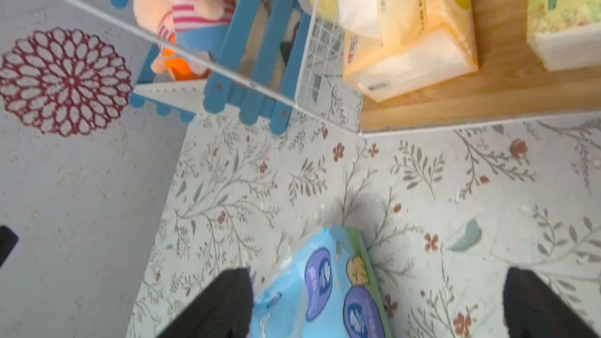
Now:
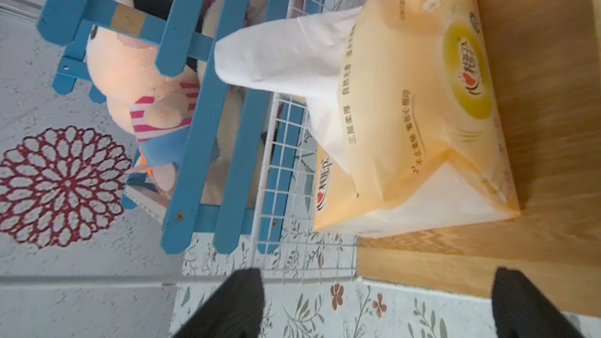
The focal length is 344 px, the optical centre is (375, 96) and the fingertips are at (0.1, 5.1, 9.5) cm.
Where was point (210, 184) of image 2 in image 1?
[238, 73]
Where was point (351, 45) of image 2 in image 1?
out of view
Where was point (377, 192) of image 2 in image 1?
[396, 42]
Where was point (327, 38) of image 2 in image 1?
out of view
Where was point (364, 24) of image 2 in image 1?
out of view
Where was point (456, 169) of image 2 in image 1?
[445, 33]
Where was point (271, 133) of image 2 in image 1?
[287, 46]
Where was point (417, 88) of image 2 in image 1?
out of view
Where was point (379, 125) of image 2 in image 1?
[402, 0]
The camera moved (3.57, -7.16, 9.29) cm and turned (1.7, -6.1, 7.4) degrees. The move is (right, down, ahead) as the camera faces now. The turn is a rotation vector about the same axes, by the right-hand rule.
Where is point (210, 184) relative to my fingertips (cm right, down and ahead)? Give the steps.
Match in image 1: (238, 73)
Lens distortion: small, but non-square pixels can throw off triangulation
Depth by eye ~ 31.1 cm
Right of the camera ~ -14.9 cm
Down from the camera ~ 7.5 cm
Offset = (right, down, depth) - fingertips = (-14.9, 7.5, 31.1) - (0.1, 5.1, 9.5) = (-15.0, 2.4, 21.6) cm
Would closing now pinch that exact spot? no
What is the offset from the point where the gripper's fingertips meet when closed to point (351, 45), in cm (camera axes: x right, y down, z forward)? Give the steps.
Match in image 1: out of view, so can't triangulate
Depth by eye ~ 17.6 cm
Right of the camera ~ -1.2 cm
Down from the camera ~ -2.4 cm
Offset = (right, down, depth) - fingertips = (-1.2, -2.4, 17.6) - (0.1, 5.1, 9.5) = (-1.3, -7.5, 8.1) cm
Would closing now pinch that exact spot? no
